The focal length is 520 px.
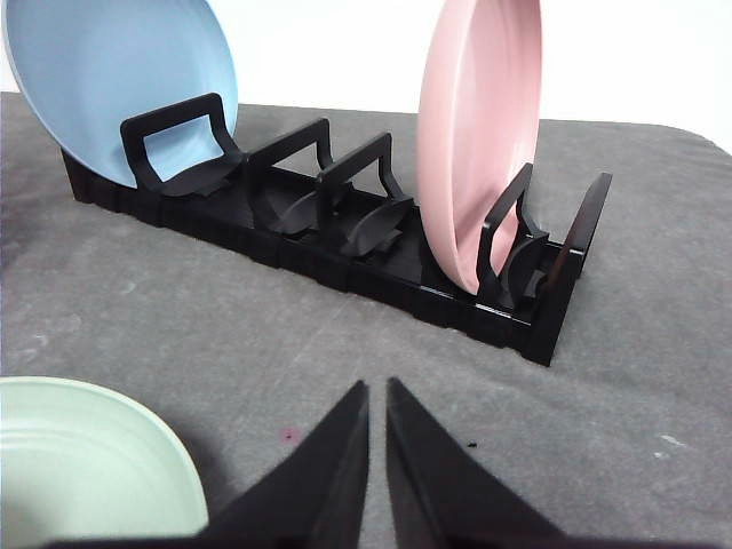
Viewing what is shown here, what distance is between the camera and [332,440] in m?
0.093

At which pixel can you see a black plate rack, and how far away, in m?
[343, 240], 0.359 m

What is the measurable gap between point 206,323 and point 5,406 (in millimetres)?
110

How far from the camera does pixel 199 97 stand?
17.35 inches

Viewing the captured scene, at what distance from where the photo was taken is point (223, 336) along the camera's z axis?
309mm

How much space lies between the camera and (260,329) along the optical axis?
0.316 m

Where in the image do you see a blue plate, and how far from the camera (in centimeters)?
(114, 80), 41.9 centimeters

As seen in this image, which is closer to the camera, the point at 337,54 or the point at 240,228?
the point at 240,228

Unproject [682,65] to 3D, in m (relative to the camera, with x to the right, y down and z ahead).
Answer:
(0.382, -0.259, 0.647)

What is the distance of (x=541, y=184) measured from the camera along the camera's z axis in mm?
522

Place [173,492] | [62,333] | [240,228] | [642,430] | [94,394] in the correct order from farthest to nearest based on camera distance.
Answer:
[240,228]
[62,333]
[642,430]
[94,394]
[173,492]

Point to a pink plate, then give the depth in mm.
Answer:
[475,137], 360 mm

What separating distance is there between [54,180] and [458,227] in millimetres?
371

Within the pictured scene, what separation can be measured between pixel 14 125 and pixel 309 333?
1.601 ft

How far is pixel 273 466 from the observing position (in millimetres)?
239

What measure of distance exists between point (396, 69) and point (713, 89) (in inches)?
15.90

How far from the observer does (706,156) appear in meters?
0.625

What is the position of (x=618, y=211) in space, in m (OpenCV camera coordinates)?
(0.224, -0.058, 0.482)

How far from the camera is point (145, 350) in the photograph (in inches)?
11.63

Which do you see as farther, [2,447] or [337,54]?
[337,54]
